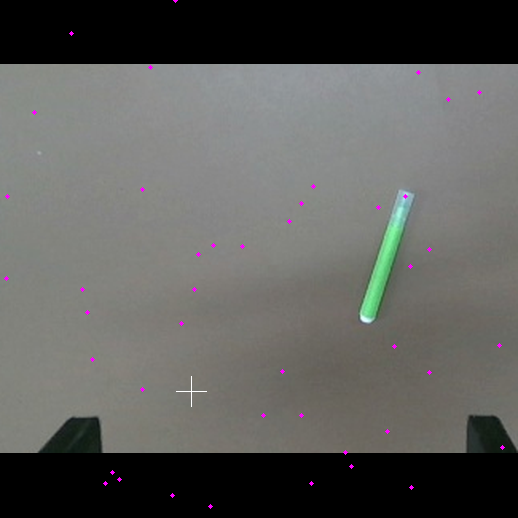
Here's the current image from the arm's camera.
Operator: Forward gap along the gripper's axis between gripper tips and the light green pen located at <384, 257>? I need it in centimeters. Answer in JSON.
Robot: {"estimate_cm": 41.9}
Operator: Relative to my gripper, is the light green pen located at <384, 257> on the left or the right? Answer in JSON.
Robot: {"estimate": "right"}
